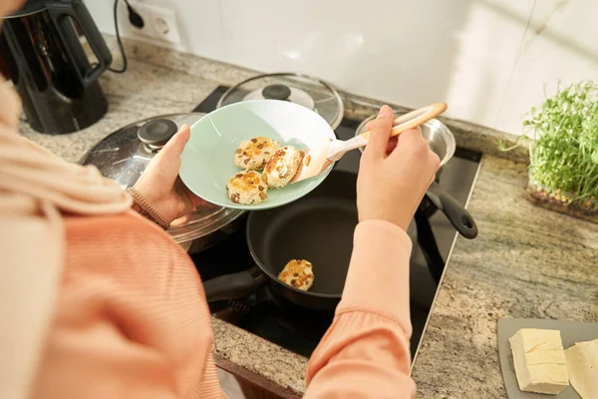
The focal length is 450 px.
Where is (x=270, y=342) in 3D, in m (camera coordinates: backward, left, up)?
(-0.70, 0.04, -0.22)

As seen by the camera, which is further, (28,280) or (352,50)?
(352,50)

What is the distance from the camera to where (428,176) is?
1.90ft

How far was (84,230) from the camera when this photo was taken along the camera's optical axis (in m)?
0.31

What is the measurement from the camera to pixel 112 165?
84cm

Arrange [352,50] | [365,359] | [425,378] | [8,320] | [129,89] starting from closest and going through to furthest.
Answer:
1. [8,320]
2. [365,359]
3. [425,378]
4. [352,50]
5. [129,89]

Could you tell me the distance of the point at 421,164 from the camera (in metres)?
0.57

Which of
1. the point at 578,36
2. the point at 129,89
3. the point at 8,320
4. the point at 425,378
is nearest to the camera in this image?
the point at 8,320

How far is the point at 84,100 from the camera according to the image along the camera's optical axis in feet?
3.36

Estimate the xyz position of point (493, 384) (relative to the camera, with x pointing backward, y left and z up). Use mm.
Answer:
(-629, -271, -257)

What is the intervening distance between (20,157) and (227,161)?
1.94ft

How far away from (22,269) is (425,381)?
55cm

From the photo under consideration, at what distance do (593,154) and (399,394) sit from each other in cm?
52

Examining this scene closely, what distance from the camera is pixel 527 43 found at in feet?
2.70

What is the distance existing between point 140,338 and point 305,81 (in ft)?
2.75

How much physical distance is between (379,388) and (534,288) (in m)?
0.44

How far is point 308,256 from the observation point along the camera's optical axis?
0.85 metres

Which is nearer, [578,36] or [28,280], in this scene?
[28,280]

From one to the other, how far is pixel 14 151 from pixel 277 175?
53cm

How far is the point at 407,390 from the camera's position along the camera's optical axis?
1.46 feet

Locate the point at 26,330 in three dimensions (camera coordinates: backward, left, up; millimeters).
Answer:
(-250, 150, -72)

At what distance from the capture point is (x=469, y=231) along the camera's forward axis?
2.42 ft
